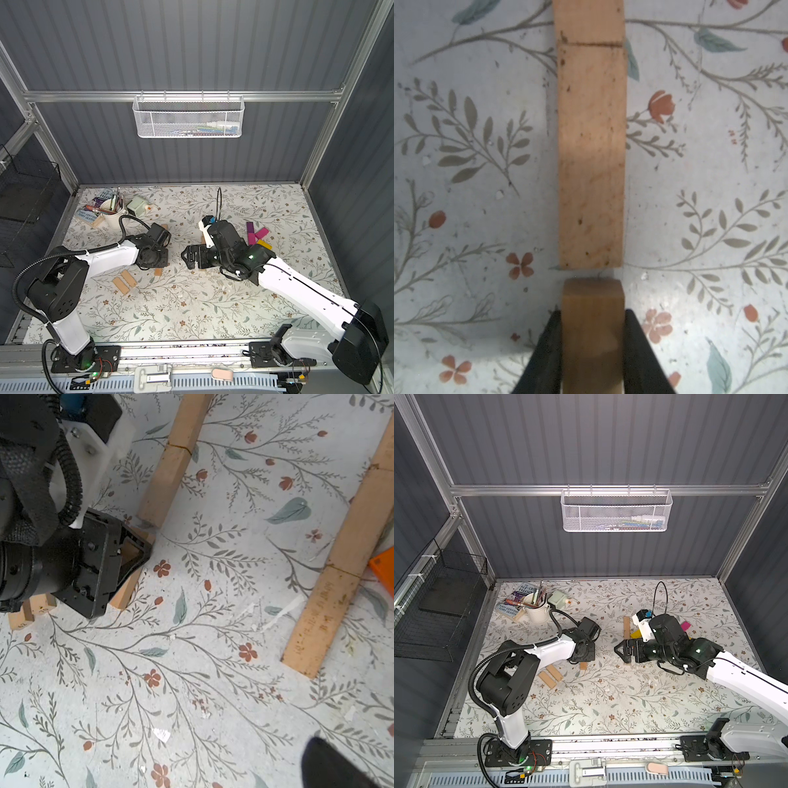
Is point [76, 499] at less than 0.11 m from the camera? nope
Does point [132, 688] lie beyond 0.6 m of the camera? nope
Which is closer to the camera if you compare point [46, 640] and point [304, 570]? point [304, 570]
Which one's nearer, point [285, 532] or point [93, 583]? point [93, 583]
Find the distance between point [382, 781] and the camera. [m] 0.246
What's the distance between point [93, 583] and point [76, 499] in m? 0.069
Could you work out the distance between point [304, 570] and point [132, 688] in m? 0.180
